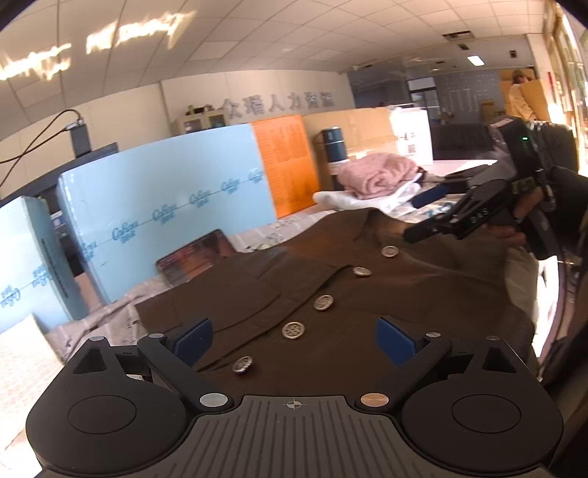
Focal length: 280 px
[request] Quick one: depth of the surface at <369, 361>? Reply in plain English.
[reply] From the look of it, the surface at <369, 361> is 8.0 inches from the camera.
[request] What is the distance between the camera and the surface at <250, 266>? Reply in plain English.
[reply] The distance from the camera to the surface at <250, 266> is 16.5 inches.
[request] In this photo, does the surface at <501, 312> lie less than 6.1 inches from the point the shot was taken from?
[reply] No.
[request] Is the camera closer to the surface at <330, 170> than to the surface at <280, 20>?
[reply] Yes.
[request] Determine whether the surface at <490, 350> is positioned at a distance of less than 2 inches from the camera.
[reply] No.
[request] How far does the surface at <140, 89> lie from the point of view of this shot? Reply in plain English.
[reply] The surface at <140, 89> appears at a camera distance of 123.0 inches.
